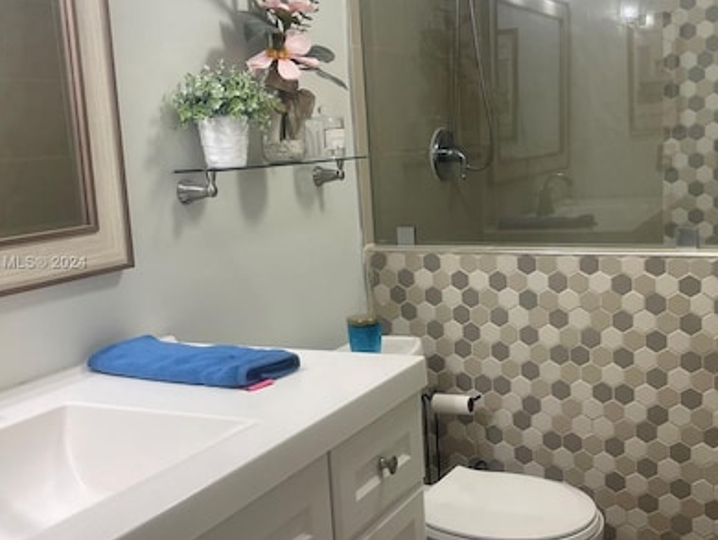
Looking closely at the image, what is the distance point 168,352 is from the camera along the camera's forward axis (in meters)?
1.59

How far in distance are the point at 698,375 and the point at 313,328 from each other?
3.28ft

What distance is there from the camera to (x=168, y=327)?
6.03 feet

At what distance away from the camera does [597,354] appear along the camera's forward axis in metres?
2.22

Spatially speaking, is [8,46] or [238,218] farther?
[238,218]

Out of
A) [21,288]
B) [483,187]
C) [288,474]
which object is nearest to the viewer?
[288,474]

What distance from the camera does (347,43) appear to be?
2474 mm

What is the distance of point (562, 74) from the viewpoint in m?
2.65

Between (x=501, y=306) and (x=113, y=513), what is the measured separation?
152cm

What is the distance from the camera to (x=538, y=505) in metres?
1.99

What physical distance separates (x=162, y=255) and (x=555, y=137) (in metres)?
1.37

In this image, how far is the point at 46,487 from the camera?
1.40 metres

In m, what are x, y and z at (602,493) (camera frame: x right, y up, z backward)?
(0.66, -0.60, -2.28)

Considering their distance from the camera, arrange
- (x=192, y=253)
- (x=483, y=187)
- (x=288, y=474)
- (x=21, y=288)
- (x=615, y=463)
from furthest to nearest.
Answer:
1. (x=483, y=187)
2. (x=615, y=463)
3. (x=192, y=253)
4. (x=21, y=288)
5. (x=288, y=474)

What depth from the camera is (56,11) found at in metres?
1.57

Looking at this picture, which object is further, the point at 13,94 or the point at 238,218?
the point at 238,218

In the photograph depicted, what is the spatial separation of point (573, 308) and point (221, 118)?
104 centimetres

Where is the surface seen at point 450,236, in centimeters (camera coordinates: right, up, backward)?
(27, 10, -250)

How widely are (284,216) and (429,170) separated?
658 mm

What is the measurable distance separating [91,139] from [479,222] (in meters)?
1.24

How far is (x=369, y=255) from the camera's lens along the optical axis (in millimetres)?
2547

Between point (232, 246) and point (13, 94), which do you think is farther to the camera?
point (232, 246)

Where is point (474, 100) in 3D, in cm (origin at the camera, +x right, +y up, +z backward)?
(37, 55, -275)
